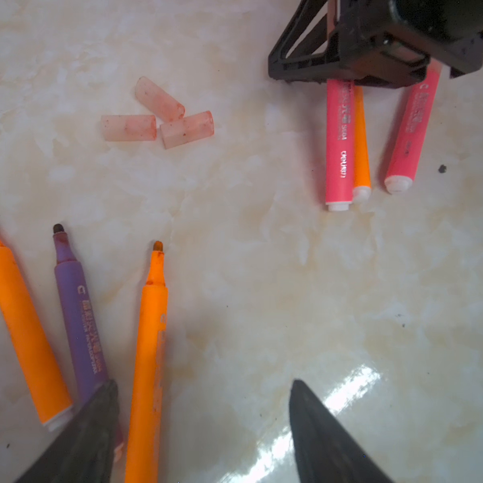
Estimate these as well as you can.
in the photo, which way should the gripper shift sideways to get out of the way of the pink pen near (401, 173)? Left.
gripper needs to line up with the orange pen near (41, 371). which way should it move sideways, left or right? Left.
As seen in the frame, on which horizontal side of the purple pen near (87, 354) are the fingertips? Right.
For the gripper to move toward the pink pen near (401, 173), is the correct image-space direction up or down? Up.
With respect to the picture, does the purple pen near (87, 354) head down or up to reach the pink pen near (401, 173)? Up.
